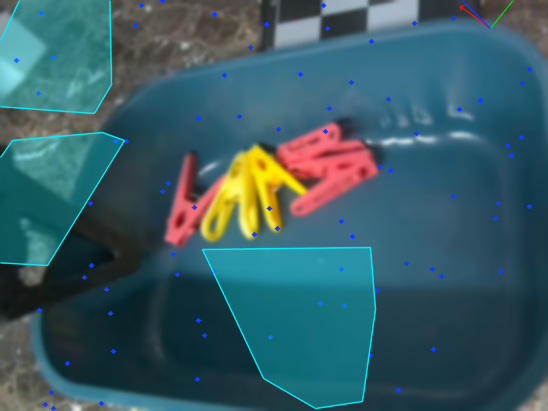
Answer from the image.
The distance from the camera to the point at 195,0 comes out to 38.3 cm.
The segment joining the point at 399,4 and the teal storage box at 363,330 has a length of 18.3 cm.
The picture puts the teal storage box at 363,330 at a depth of 22.4 cm.
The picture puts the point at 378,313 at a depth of 22.3 cm.
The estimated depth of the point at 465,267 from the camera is 20.6 cm.
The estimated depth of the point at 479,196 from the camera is 21.2 cm.
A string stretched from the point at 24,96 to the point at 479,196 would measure 43.5 cm.
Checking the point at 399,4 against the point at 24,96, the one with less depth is the point at 399,4.
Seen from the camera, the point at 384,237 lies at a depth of 23.3 cm.
